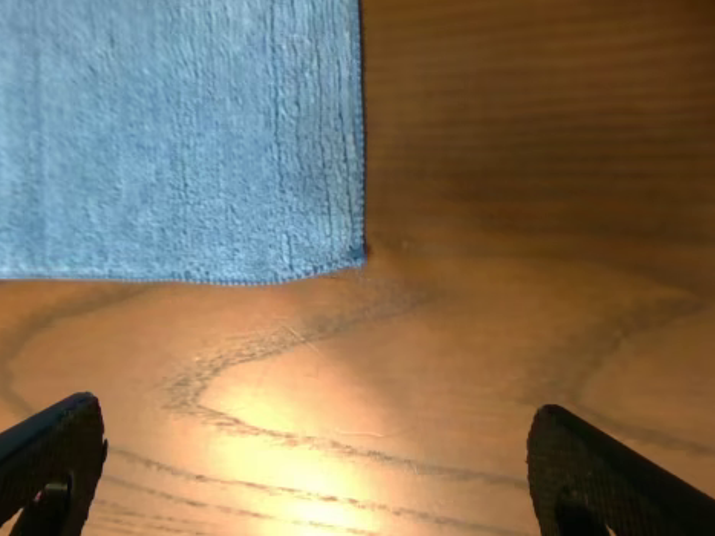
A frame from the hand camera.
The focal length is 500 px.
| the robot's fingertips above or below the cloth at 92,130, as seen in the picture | below |
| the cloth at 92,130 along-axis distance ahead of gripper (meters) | 0.138 |
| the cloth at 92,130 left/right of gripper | left |
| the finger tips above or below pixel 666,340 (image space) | below |
